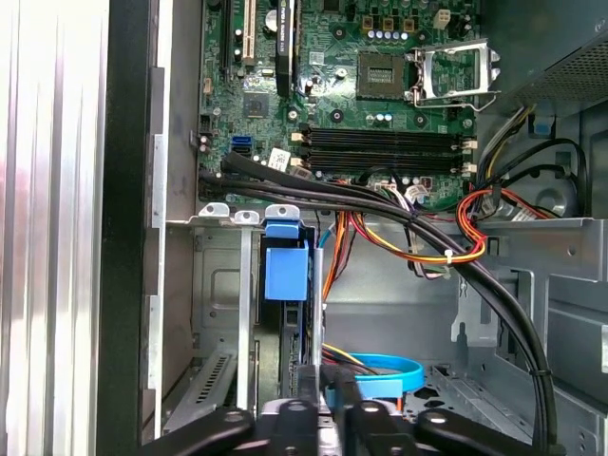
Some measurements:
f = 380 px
more remote of pixel [53, 77] and pixel [131, 18] ... Pixel [53, 77].
farther from camera (pixel [353, 154] vs pixel [565, 66]) ... Pixel [353, 154].
less depth (pixel [106, 329] vs pixel [29, 98]) ... Pixel [106, 329].
pixel [371, 342] range from camera ... 0.35 metres.
d(pixel [565, 66], pixel [53, 77]) ... 0.42 metres.
